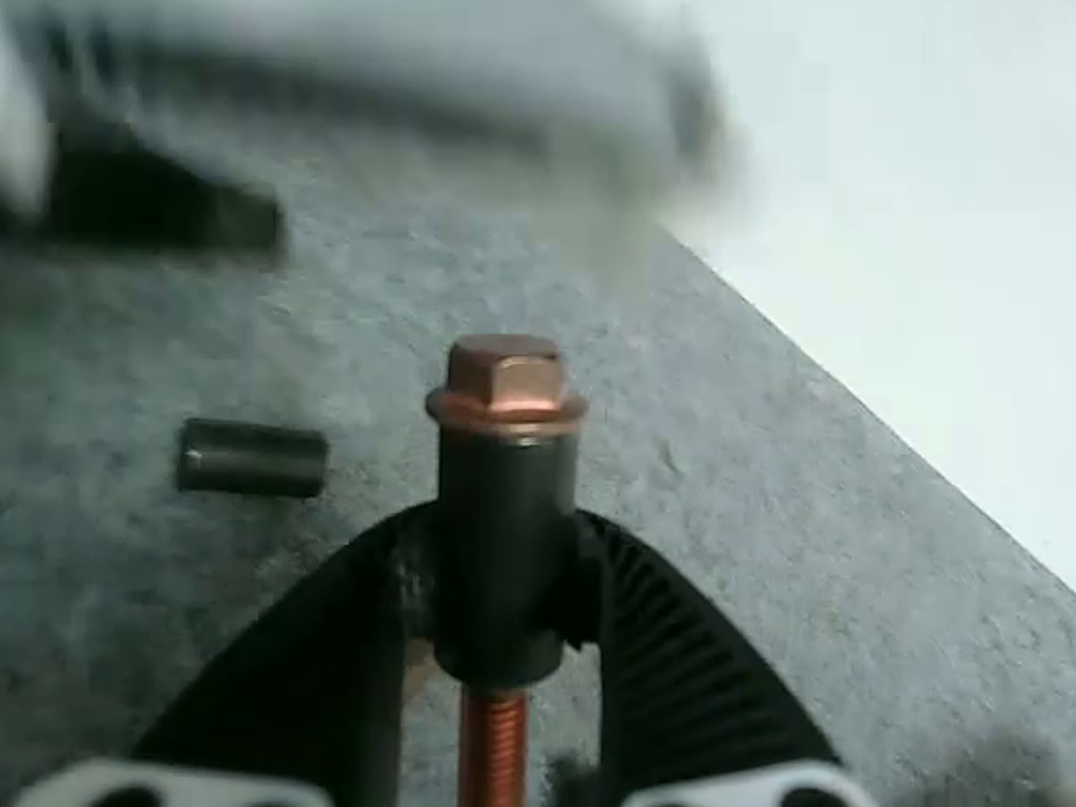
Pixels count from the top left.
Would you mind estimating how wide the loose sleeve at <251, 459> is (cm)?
1.7 centimeters
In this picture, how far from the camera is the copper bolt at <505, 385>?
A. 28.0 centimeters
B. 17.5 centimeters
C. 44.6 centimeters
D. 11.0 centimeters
D.
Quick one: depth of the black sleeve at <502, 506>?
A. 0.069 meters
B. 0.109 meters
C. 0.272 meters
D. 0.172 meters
B.
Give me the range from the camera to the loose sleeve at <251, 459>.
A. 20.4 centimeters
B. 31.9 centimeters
A.
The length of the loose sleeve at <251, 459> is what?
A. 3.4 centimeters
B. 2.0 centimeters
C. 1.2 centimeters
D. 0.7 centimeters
A.
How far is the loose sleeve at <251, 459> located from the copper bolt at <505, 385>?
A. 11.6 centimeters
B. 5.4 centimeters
A.
